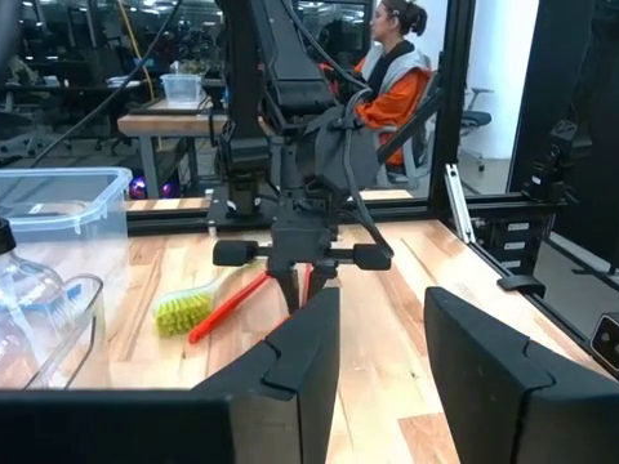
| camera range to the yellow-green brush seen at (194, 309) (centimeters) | 47.9 |
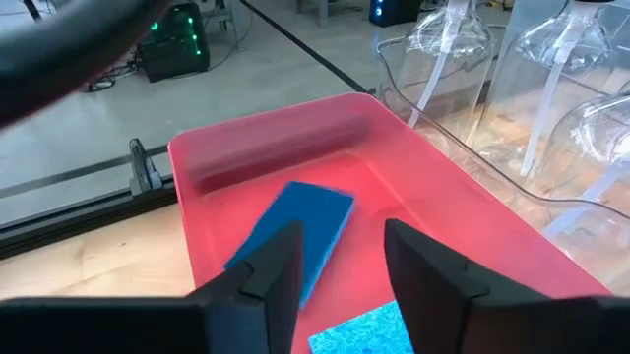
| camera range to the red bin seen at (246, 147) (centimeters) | 30.6 |
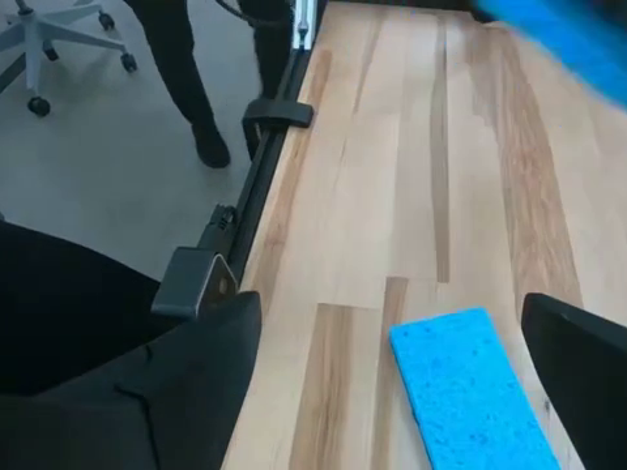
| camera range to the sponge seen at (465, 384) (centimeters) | 24.2 |
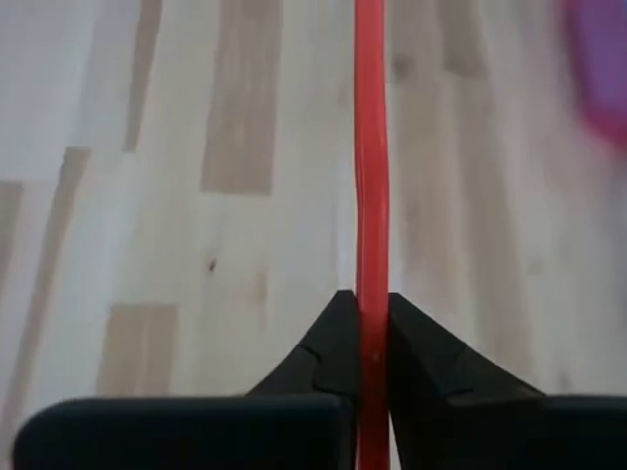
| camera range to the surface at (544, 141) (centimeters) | 32.4 |
